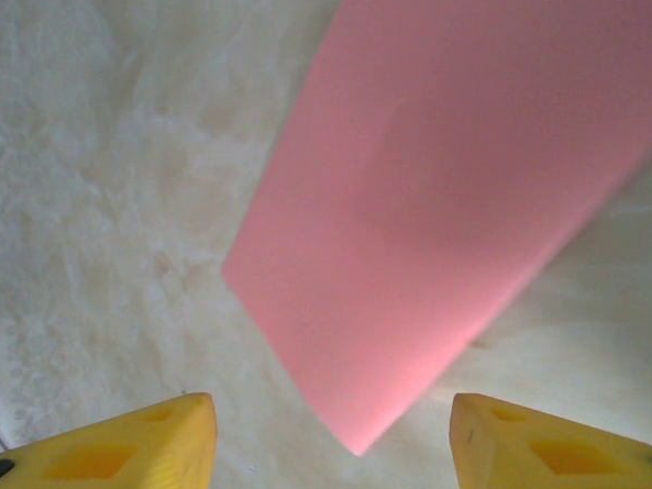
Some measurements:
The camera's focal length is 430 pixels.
Relative to the camera, point (34, 46) sits at a depth of 29.4 cm.
In the depth comparison of point (272, 426) and point (83, 259), the closer one is point (272, 426).
Between point (31, 103) and point (192, 80), the more distant from the lens is point (31, 103).
